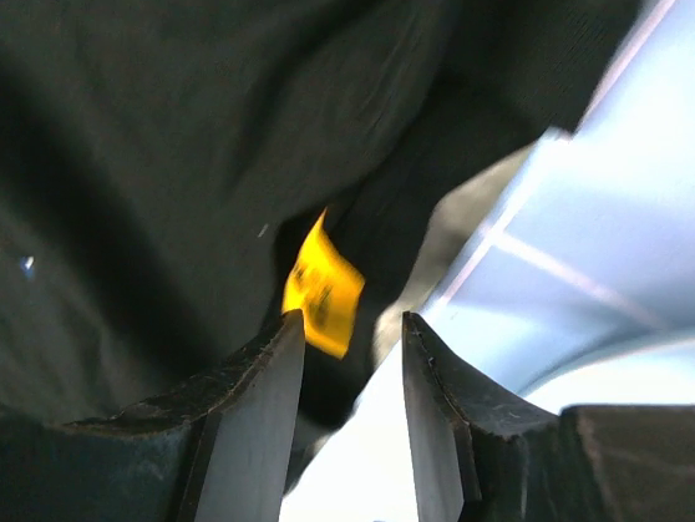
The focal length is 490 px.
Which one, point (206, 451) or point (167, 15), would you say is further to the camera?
point (167, 15)

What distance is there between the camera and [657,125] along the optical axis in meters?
0.13

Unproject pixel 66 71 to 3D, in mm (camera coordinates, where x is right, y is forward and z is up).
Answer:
(-109, 193, 73)

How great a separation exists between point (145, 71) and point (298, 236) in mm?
81

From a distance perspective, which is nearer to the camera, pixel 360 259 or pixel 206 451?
pixel 206 451

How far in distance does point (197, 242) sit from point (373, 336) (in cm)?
8.3

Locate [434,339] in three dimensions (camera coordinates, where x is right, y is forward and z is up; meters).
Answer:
(0.021, 0.116, -0.019)

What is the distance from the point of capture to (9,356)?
1.065 ft

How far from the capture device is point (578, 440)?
0.03 meters

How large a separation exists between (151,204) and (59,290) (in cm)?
9.8

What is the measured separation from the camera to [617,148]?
132 mm

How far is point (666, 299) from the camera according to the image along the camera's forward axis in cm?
14.6

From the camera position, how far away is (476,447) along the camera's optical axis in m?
0.04

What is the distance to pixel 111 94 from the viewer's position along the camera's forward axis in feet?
0.62

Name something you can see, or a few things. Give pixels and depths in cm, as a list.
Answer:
- yellow tag (321, 288): 15.3 cm

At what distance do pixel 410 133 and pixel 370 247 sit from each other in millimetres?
43

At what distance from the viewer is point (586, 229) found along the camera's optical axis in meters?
0.15

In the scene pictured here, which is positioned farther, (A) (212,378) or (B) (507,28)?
(B) (507,28)
